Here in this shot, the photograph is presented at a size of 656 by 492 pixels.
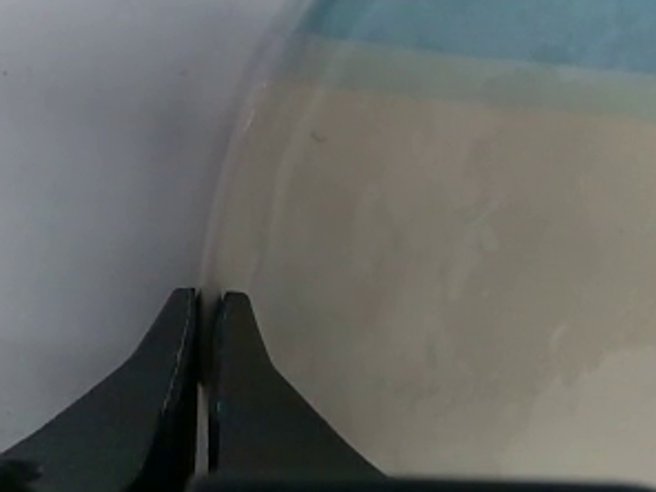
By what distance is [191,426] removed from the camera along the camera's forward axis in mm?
88

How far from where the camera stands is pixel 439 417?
17.6 cm

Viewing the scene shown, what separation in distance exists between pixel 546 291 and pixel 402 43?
59mm

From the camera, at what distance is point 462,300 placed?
17.1cm

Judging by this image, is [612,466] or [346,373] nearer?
[346,373]

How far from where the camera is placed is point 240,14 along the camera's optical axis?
145mm

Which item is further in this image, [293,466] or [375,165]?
[375,165]

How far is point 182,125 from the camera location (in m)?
0.15

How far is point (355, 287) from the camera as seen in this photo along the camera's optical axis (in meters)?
0.16

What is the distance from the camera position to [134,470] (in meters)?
0.07

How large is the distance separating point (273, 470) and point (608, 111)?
121 mm

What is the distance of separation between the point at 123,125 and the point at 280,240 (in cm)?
3.4

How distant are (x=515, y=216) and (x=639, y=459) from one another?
69 millimetres

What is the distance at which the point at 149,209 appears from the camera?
5.80 inches

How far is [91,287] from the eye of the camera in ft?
0.48

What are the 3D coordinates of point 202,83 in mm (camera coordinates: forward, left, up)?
(145, 21, 28)

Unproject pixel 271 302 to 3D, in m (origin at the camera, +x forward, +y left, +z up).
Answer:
(0.157, 0.010, -0.010)

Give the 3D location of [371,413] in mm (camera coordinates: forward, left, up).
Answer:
(170, -8, -32)

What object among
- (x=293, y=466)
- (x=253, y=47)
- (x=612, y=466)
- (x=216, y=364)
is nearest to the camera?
(x=293, y=466)

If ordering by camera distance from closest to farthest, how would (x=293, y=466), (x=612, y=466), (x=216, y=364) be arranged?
1. (x=293, y=466)
2. (x=216, y=364)
3. (x=612, y=466)

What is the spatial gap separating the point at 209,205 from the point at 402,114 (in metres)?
0.04

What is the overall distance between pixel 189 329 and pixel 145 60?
0.05 metres

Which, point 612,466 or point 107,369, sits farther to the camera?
point 612,466
